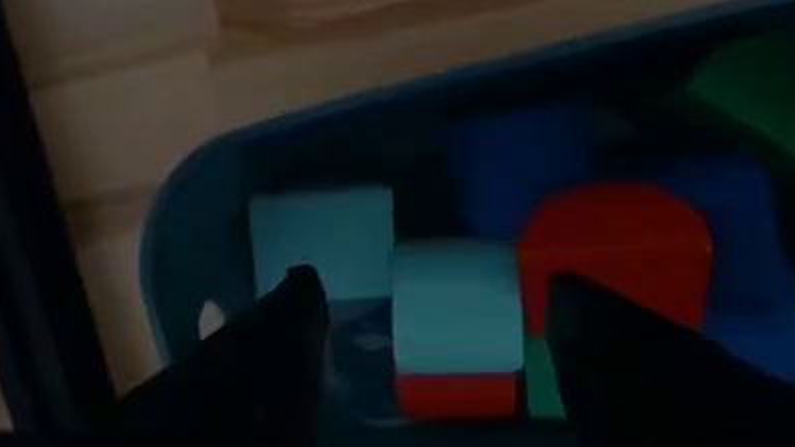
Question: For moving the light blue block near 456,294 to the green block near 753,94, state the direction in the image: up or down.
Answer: Up

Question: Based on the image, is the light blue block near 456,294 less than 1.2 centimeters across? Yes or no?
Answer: No

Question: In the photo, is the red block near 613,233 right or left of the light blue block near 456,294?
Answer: Right

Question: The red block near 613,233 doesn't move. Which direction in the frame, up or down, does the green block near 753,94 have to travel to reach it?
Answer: Down

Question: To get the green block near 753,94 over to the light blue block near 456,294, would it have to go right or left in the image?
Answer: Left

